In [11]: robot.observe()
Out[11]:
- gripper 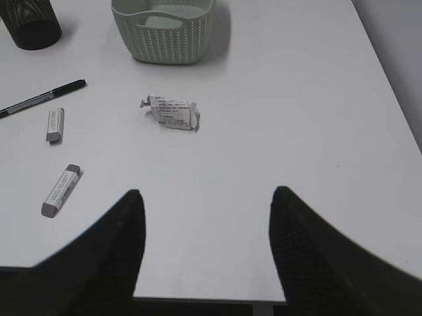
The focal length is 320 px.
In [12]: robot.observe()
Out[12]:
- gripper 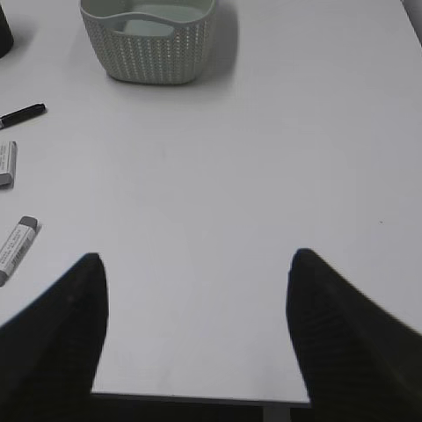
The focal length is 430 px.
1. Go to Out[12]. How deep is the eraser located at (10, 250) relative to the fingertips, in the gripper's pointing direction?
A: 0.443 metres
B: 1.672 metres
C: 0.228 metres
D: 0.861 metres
C
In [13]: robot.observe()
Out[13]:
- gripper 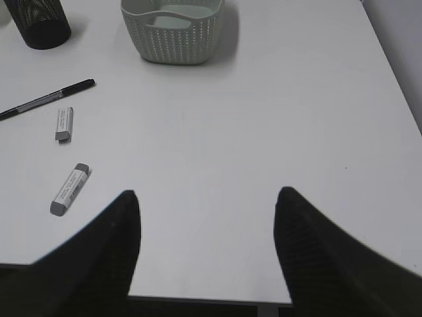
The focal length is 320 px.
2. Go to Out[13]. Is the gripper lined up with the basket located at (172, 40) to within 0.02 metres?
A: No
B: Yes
A
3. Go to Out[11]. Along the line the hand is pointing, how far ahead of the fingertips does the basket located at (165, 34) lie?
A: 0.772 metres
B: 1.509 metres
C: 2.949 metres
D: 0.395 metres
D
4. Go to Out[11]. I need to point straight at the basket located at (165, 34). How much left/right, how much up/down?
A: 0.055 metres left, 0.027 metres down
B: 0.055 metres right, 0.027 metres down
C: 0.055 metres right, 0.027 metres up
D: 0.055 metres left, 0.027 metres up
D
